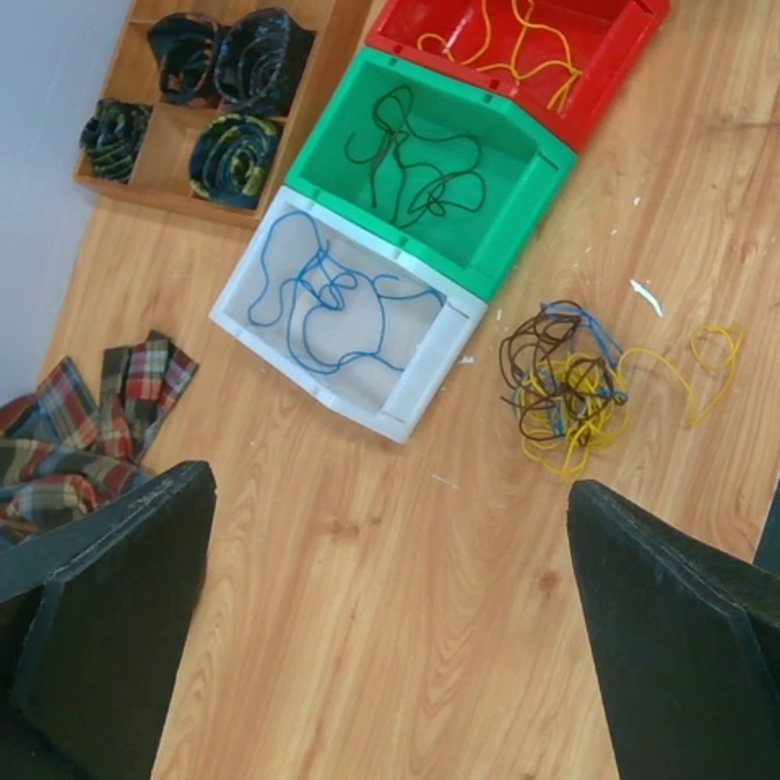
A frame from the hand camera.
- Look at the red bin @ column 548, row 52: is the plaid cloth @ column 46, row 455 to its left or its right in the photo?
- Left
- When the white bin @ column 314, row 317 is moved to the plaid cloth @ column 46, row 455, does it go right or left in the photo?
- Left
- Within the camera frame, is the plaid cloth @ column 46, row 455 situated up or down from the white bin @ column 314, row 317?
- Down
